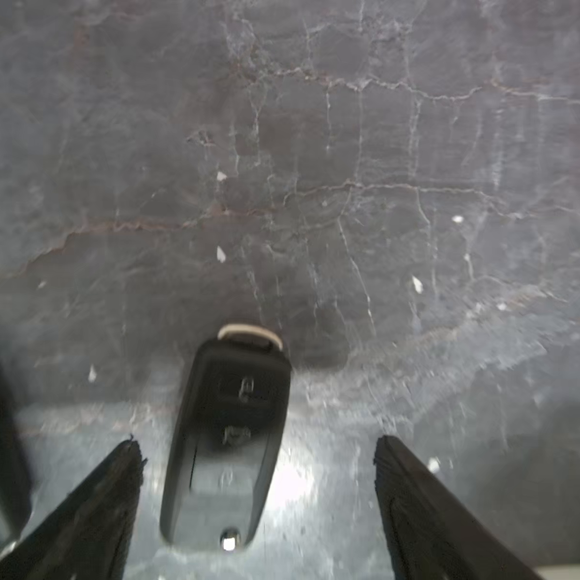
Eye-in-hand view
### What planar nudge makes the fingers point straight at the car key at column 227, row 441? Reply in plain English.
Move the gripper 0.010 m left and 0.001 m up.

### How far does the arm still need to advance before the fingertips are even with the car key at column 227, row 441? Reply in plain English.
0.005 m.

